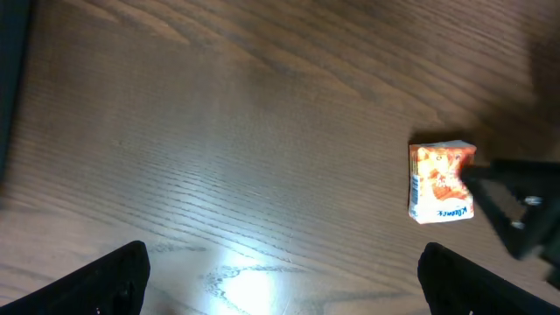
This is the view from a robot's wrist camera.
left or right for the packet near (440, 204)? right
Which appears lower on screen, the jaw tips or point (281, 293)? point (281, 293)
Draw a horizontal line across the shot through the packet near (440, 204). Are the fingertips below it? yes
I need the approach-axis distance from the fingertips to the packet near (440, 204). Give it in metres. 0.145
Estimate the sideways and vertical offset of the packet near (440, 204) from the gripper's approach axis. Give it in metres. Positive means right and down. [0.146, 0.081]
